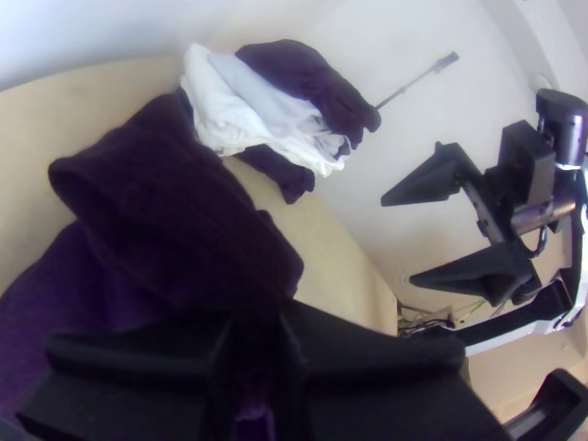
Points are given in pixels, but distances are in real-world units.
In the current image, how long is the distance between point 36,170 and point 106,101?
14.2 centimetres

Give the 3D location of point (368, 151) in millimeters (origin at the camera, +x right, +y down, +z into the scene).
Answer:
(466, -420, 1657)

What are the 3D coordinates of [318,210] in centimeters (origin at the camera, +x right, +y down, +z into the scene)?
(5.0, -2.0, 55.7)

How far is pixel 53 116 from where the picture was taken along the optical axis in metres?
0.199

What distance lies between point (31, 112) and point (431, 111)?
1675 mm

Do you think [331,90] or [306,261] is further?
[306,261]

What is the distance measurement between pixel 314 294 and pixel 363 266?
231mm

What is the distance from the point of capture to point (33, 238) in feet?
0.490

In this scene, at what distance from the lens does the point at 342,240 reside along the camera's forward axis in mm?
576

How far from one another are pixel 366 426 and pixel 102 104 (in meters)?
0.370

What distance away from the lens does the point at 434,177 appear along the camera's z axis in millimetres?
226

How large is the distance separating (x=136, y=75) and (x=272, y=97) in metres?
0.212

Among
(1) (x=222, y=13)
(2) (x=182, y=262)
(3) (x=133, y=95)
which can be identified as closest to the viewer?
(2) (x=182, y=262)

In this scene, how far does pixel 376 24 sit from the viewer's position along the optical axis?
1243 mm

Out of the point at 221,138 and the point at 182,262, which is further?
the point at 221,138

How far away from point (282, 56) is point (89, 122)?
0.248 metres

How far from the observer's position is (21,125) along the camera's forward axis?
0.538 feet

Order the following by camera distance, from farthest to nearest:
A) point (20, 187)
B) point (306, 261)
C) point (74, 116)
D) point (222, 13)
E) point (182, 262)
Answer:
point (222, 13)
point (306, 261)
point (74, 116)
point (20, 187)
point (182, 262)

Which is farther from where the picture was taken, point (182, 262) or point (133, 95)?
point (133, 95)

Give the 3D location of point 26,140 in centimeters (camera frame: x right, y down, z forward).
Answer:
(-24.6, -7.9, 16.6)

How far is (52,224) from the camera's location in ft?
0.549

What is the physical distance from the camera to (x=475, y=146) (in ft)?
4.464

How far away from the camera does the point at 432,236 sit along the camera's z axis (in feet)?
6.137
